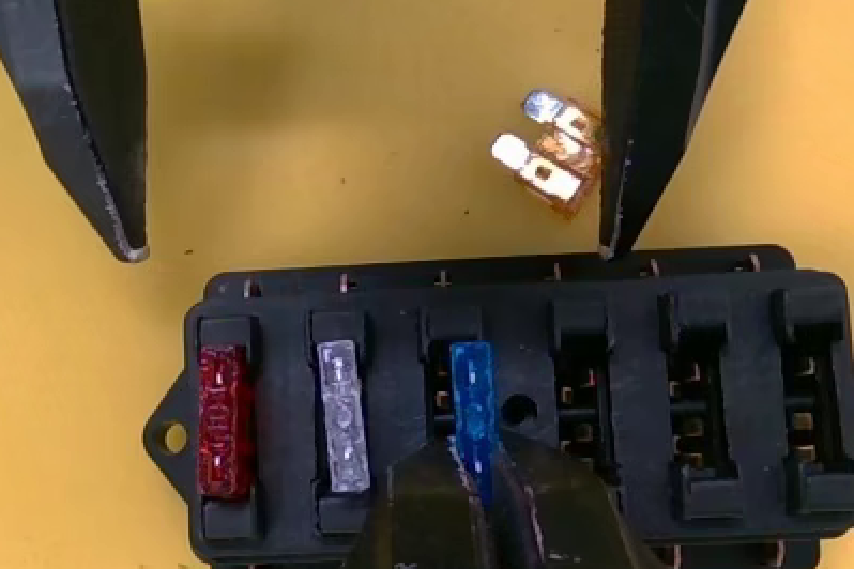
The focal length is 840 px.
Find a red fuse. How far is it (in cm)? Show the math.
Pixel: (223, 424)
Opposite edges: (225, 347), (225, 499)
Size in pixels = 499 - 347 = 152 px
True size: about 1.9 cm
Depth = focal length * true size / size in pixels = 840 * 1.9 / 152 = 10.5 cm
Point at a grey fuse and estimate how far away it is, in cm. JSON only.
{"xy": [339, 416], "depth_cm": 10.7}
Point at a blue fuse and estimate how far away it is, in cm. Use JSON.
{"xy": [469, 394], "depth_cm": 10.2}
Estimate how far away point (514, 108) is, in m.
0.141
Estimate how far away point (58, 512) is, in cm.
13.2
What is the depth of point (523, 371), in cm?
11.0
